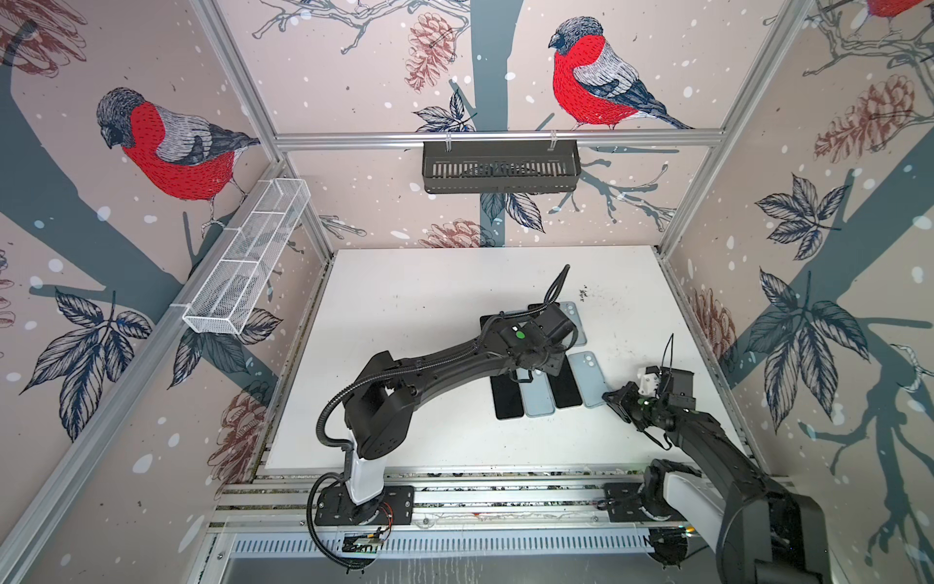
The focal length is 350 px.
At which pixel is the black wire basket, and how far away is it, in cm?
(504, 169), 109.1 cm
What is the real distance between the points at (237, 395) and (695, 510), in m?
0.951
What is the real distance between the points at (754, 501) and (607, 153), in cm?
88.7
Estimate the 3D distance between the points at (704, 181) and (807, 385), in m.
0.606
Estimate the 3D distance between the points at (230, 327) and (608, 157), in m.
1.035
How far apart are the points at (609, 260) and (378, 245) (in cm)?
82.5
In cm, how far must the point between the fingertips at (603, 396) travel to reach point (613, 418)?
5.5
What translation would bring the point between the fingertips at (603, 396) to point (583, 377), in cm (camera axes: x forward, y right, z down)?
6.2, -3.4, -3.1
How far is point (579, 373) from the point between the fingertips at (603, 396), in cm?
8.9
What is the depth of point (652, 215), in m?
1.195
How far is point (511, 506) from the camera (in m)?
0.757
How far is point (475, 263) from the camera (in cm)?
122.9
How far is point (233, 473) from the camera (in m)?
0.804
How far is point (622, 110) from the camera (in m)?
0.937
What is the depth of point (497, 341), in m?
0.574
